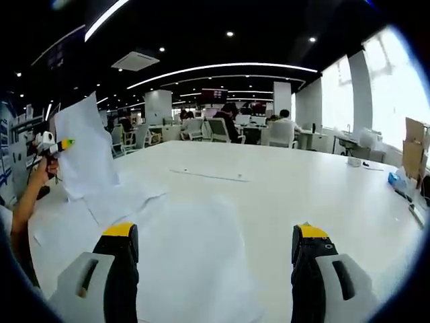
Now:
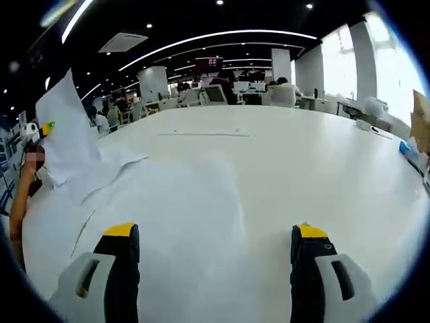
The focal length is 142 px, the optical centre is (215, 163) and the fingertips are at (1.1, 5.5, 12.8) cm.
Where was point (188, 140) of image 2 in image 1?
[200, 182]
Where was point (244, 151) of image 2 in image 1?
[247, 196]
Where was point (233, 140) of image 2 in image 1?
[237, 185]
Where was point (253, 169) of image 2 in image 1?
[253, 212]
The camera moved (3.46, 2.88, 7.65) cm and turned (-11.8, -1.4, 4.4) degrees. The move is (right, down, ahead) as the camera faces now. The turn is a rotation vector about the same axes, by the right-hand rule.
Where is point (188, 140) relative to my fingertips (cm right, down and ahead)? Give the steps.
In image 1: (200, 182)
Lens distortion: small
Without the rotation = (200, 182) rotated by (11.8, 1.4, -4.4) degrees = (204, 154)
Parallax in x = 204 - 188 = 16 px
Pixels from centre = 204 - 215 = -11 px
Depth = (focal length * move right - pixels from centre * move ahead) / parallax = (142 * 3.46 - (-11) * 7.65) / 16 = (491.32 - (-84.15)) / 16 = 575.47 / 16 = 36.0 cm
Right of the camera = (x - centre x) * depth / focal length = (188 - 215) * 36.0 / 142 = -6.8 cm
Down from the camera = (y - centre y) * depth / focal length = (140 - 163) * 36.0 / 142 = -5.8 cm
Offset = (right, down, depth) - fingertips = (-6.8, -5.8, 36.0) - (1.1, 5.5, 12.8) = (-7.9, -11.3, 23.2) cm
Is that point where the fingertips would close? no
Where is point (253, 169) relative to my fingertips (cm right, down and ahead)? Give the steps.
In image 1: (253, 212)
Lens distortion: small
Without the rotation = (253, 212) rotated by (11.8, 1.4, -4.4) degrees = (257, 178)
Parallax in y = 178 - 169 = 9 px, too small to triangulate
Depth by eye ~ 21.4 cm
Right of the camera ~ 6.0 cm
Down from the camera ~ 0.9 cm
Offset = (right, down, depth) - fingertips = (6.0, 0.9, 21.4) - (1.1, 5.5, 12.8) = (4.9, -4.6, 8.6) cm
Is that point where the fingertips would close? no
